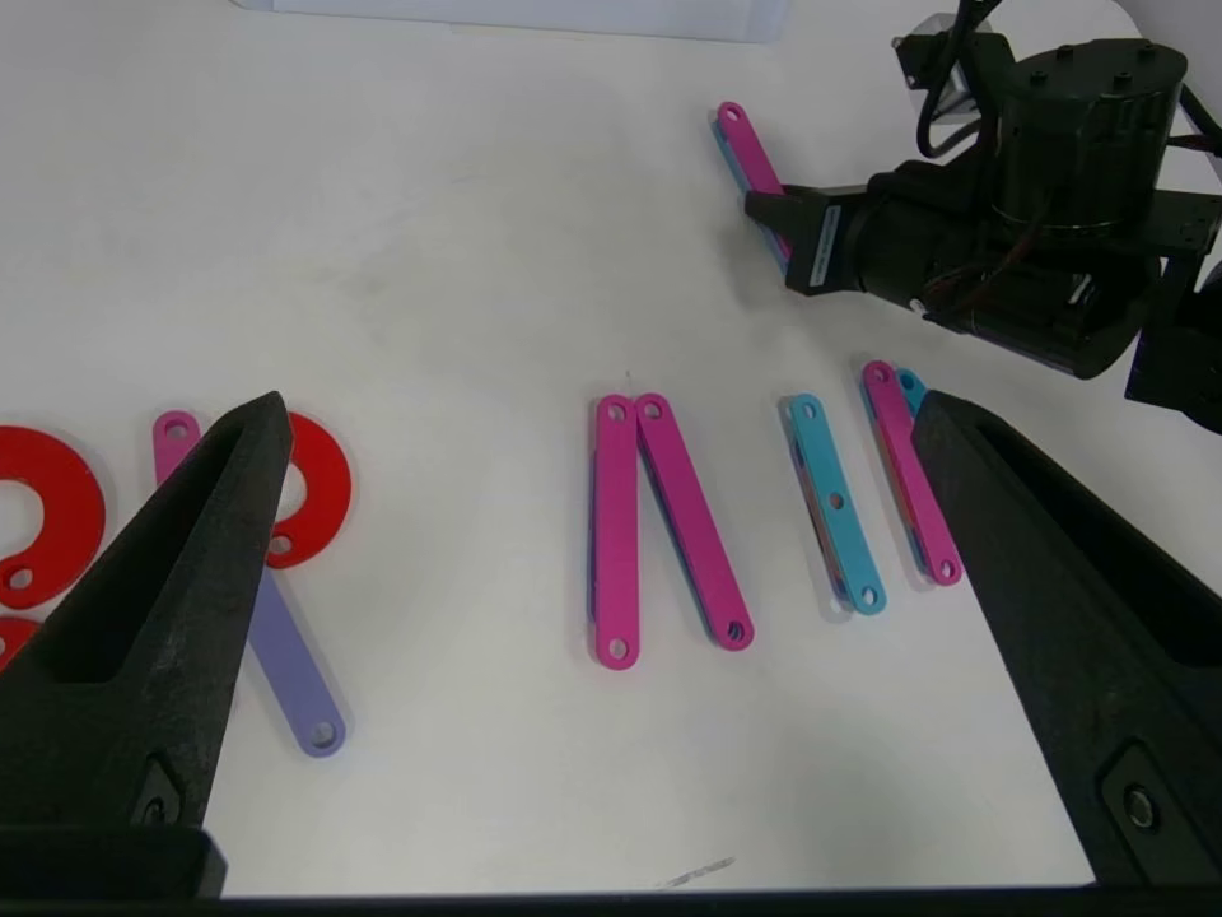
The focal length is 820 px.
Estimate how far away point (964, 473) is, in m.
0.111
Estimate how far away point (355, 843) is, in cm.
31.0
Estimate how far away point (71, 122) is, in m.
0.370
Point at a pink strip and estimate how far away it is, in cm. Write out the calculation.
Pixel: (890, 412)
Opposite edges: (872, 362), (948, 584)
Size in the image = sqrt((948 - 872)**2 + (584 - 362)**2) = 235 px
Physical size ~ 12.8 cm
Depth = focal length * physical size / size in the image = 820 * 12.8 / 235 = 44.7 cm
